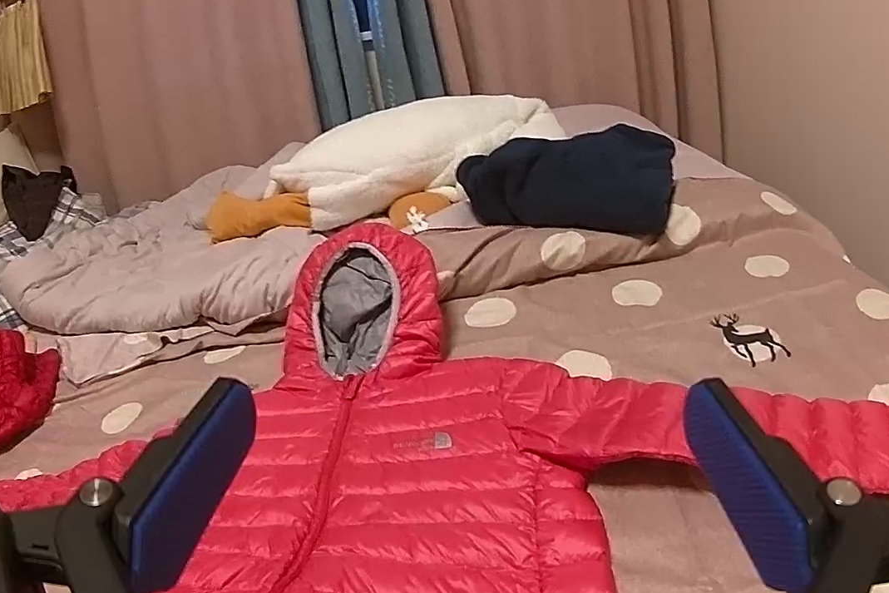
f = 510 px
Operator: Quick question, how long is the navy garment at (609, 179)? Reply in plain English.
Robot: 0.327 m or so.
Operator: Estimate how far from the lens the polka-dot bedspread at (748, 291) is. Reply in plain English.
Robot: 0.592 m, roughly.
